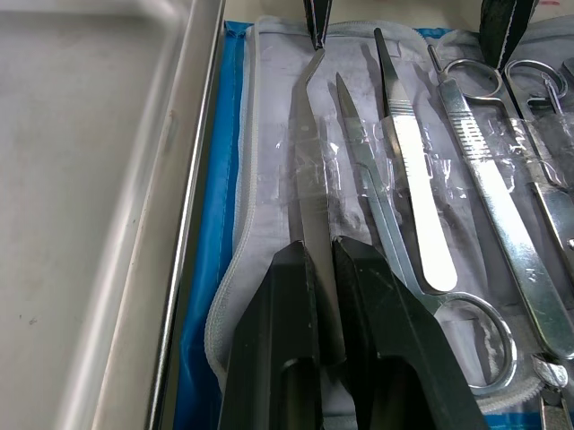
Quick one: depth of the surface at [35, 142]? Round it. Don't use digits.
Thirteen centimetres.
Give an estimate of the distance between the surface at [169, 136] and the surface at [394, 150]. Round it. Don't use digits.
Eight centimetres.
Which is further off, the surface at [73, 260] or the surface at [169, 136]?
The surface at [169, 136].
